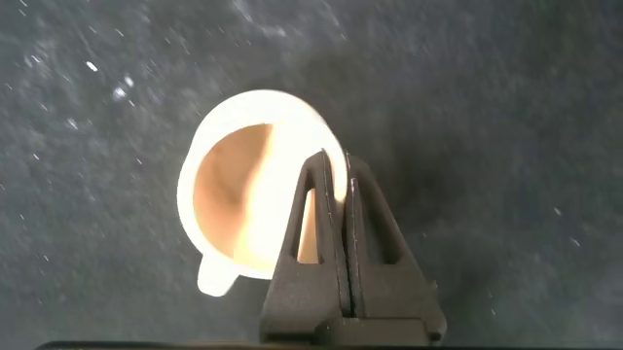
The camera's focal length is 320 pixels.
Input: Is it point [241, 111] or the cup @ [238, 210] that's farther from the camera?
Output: cup @ [238, 210]
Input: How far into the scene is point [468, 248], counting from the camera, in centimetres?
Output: 14.7
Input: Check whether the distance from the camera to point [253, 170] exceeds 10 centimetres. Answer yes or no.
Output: yes
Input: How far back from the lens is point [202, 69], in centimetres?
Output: 11.5
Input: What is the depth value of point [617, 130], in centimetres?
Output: 12.5
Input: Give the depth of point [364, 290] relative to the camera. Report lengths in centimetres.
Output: 7.7
